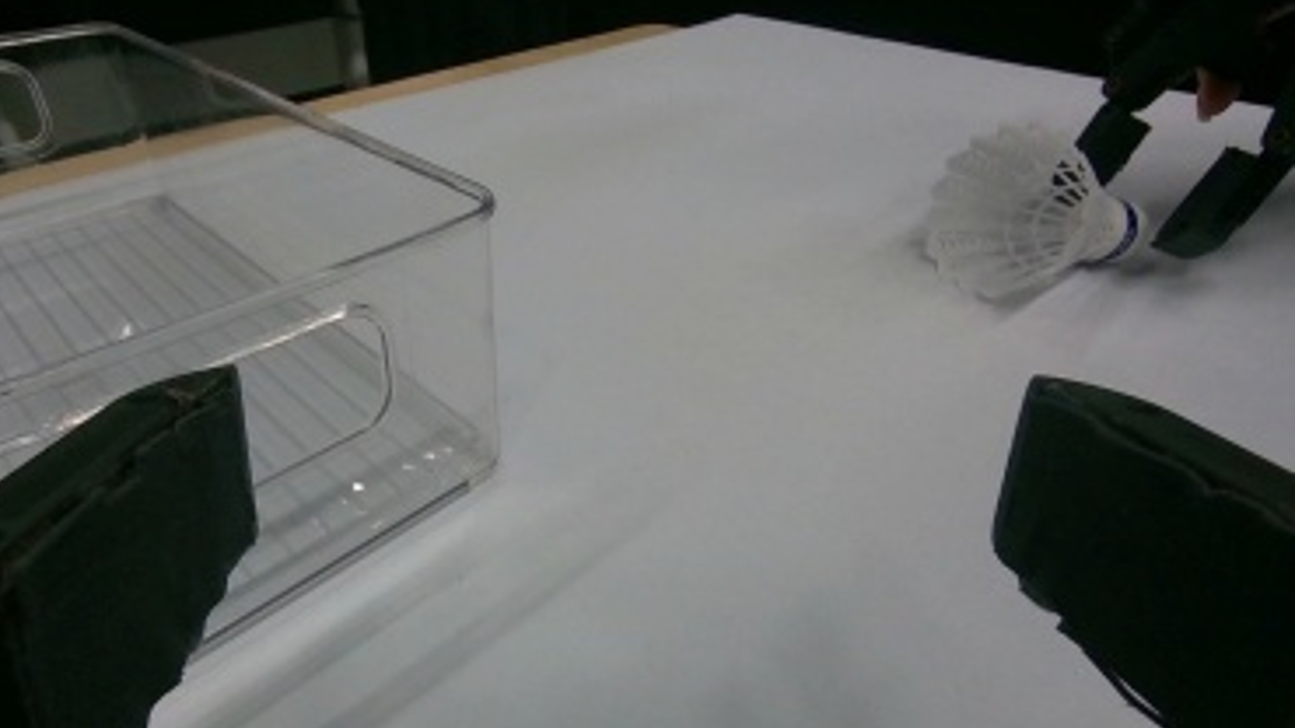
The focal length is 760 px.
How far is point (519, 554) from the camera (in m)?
0.185
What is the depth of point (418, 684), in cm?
15.7
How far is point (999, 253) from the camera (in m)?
0.296
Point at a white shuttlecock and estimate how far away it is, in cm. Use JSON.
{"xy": [1023, 218], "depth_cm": 29.0}
